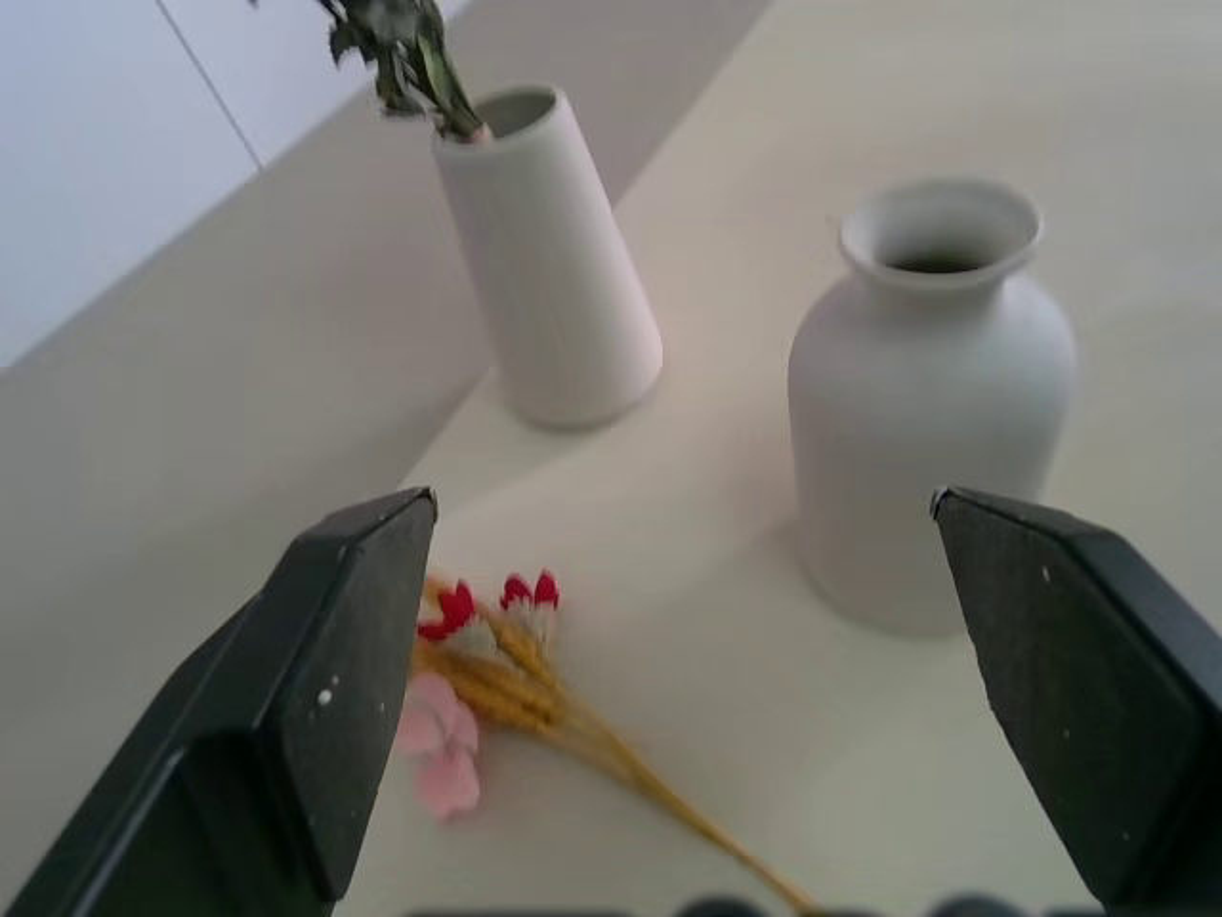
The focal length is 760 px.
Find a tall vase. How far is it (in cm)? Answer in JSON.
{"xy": [936, 362], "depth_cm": 19.1}
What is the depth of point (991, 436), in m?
0.20
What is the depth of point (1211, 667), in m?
0.06
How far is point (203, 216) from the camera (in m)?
0.67
